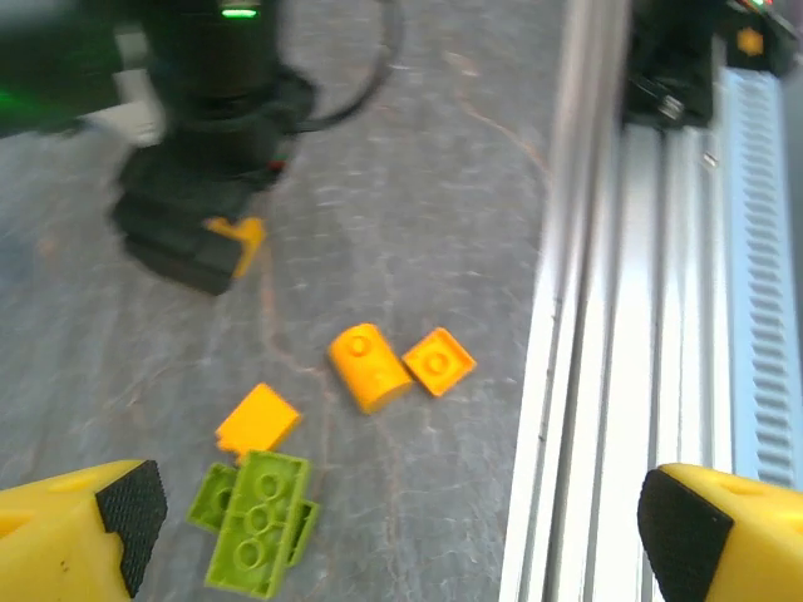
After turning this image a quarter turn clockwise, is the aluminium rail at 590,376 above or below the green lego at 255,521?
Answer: below
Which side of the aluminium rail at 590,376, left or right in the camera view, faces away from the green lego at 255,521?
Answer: right
